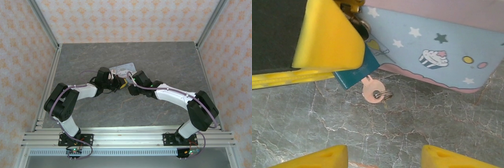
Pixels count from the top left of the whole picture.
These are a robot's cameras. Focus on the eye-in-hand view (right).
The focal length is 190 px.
The lateral correction needed for the teal padlock located at x=355, y=76 is to the left.
Right now, the pale blue cartoon tin located at x=434, y=43 is 6 cm from the gripper tips.
For the fingertips to be even with the teal padlock located at x=355, y=76, the arm must advance 2 cm.
From the hand camera's perspective, the teal padlock located at x=355, y=76 is offset from the gripper centerline by 3 cm up.
